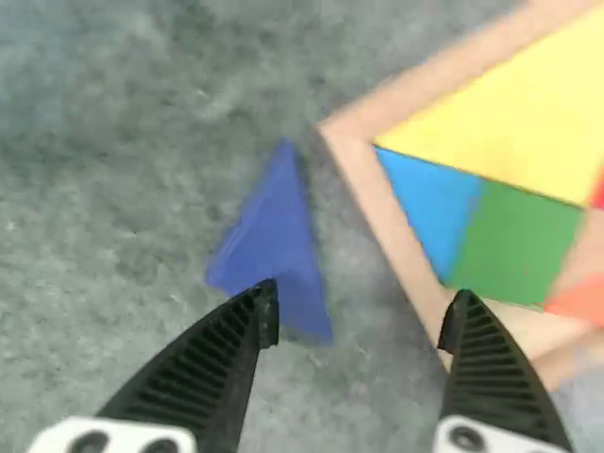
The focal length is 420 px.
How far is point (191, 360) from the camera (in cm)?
9.4
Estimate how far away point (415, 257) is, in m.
0.139
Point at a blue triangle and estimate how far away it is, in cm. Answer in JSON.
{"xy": [269, 244], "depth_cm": 13.3}
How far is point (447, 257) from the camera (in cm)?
13.8
